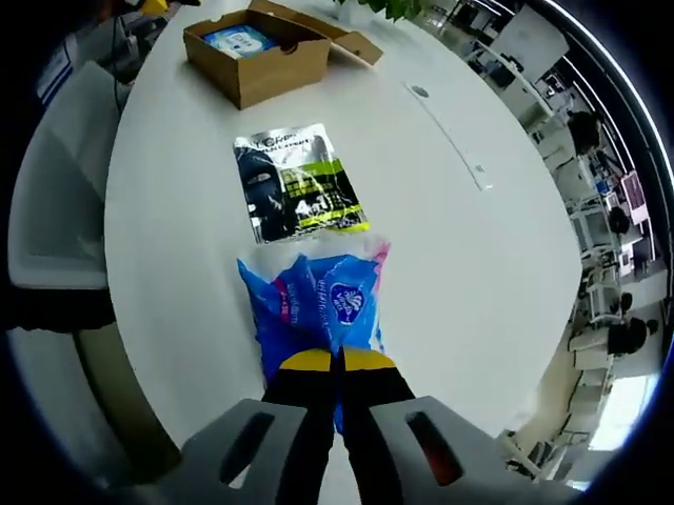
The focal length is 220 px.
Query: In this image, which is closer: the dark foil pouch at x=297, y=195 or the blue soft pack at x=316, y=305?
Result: The blue soft pack
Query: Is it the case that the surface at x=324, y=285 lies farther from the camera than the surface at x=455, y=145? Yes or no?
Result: No
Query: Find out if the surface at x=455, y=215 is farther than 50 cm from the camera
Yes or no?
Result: No
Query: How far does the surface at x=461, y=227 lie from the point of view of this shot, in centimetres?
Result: 28.7 cm
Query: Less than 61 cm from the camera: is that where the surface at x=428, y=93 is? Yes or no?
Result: Yes
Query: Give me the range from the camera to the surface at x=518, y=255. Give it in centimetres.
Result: 31.6 cm
